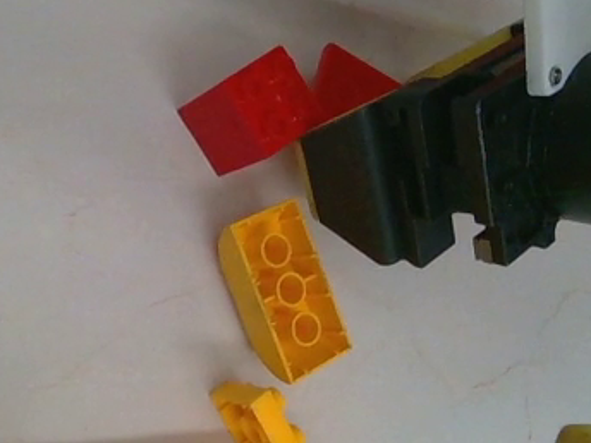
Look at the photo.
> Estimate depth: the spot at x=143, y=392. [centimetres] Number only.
24.3
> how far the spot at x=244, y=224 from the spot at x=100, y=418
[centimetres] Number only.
8.8
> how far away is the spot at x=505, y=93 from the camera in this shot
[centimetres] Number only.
21.0
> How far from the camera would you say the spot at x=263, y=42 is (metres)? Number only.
0.291
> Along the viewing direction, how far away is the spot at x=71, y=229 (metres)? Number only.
0.234
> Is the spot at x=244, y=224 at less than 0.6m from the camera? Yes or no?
yes
